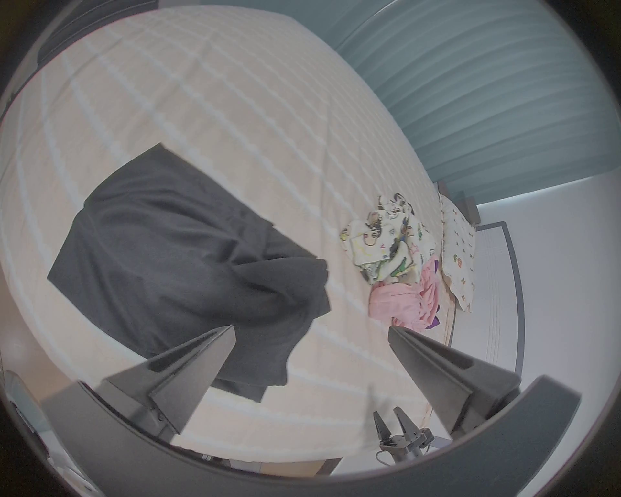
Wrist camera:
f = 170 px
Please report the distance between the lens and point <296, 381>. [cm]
~21.1 centimeters
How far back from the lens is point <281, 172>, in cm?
~25.3 centimeters
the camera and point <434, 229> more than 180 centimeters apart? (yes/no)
No
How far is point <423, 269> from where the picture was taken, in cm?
~43.5 centimeters
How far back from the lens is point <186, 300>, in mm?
~143 millimeters
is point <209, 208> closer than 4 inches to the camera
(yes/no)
No
